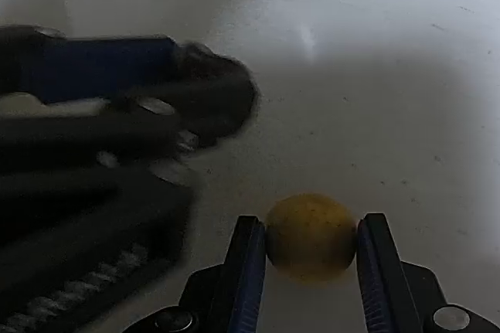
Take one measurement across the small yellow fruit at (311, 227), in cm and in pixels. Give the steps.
Physical size ≈ 2.4 cm
Endpoints: (311, 193), (311, 282)
Size in the image = 282 - 193 = 89 px
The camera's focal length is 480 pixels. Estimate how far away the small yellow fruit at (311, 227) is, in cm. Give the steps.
Distance = focal length · physical size / size in the image = 480 · 2.4 / 89 = 12.9 cm
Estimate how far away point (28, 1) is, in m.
0.274
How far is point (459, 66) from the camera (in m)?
0.166
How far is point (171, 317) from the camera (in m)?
0.075
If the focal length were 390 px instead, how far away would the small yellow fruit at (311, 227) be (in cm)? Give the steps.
Distance = focal length · physical size / size in the image = 390 · 2.4 / 89 = 10.5 cm
